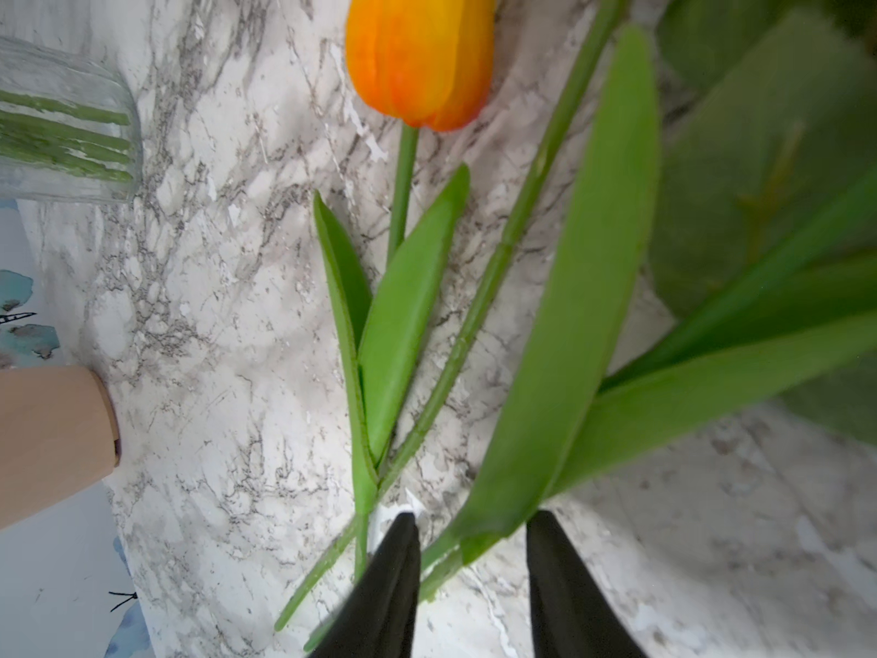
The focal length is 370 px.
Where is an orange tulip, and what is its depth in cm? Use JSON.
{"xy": [419, 46], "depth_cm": 7.8}
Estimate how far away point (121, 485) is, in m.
0.372
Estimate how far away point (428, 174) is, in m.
0.114
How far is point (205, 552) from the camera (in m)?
0.273
